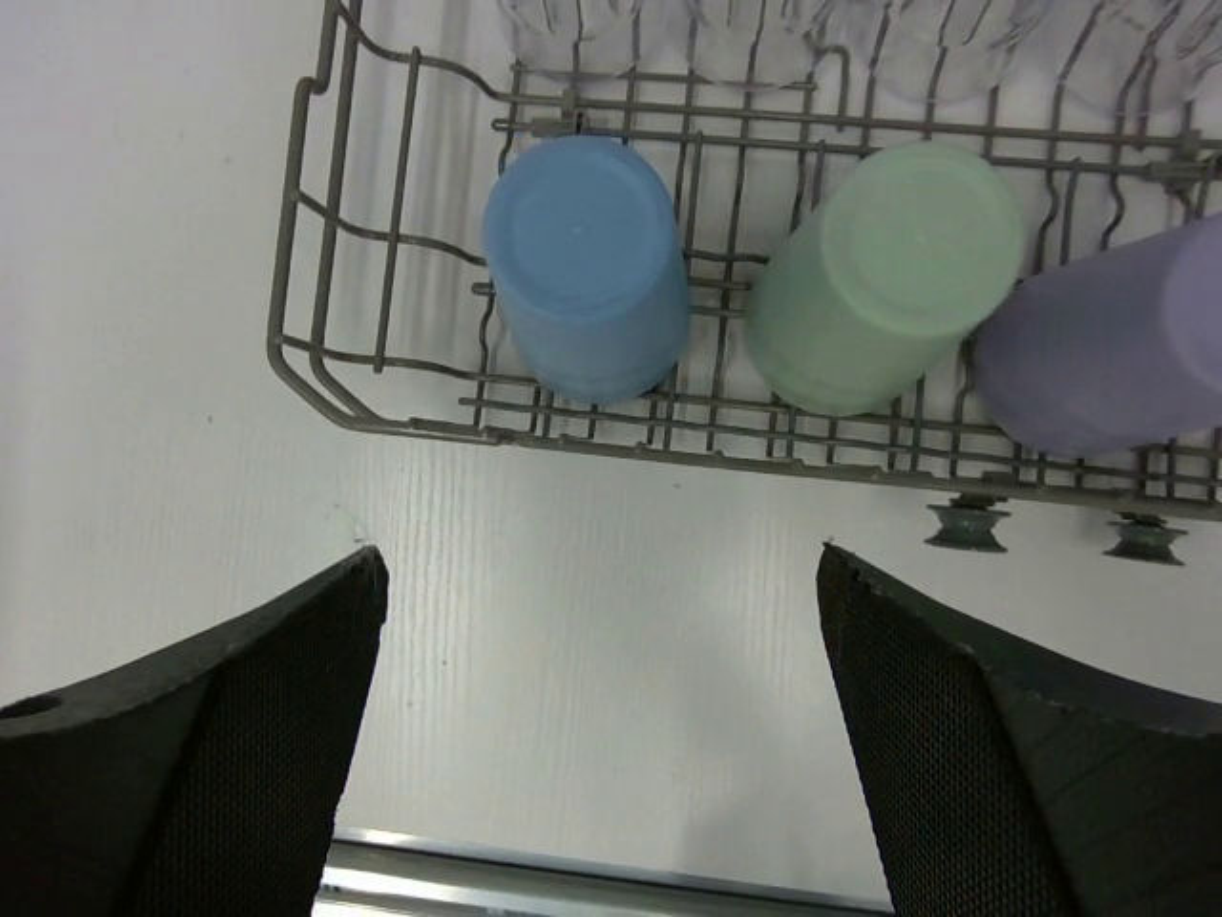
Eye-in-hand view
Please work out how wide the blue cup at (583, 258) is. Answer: approximately 61 millimetres
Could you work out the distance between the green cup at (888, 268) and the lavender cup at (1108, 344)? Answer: approximately 87 millimetres
